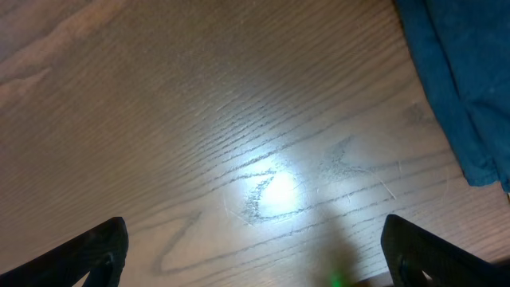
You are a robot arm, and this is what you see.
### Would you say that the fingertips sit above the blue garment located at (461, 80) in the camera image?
No.

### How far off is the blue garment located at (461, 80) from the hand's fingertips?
It measures 19.0 centimeters.

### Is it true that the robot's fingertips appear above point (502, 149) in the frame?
No.

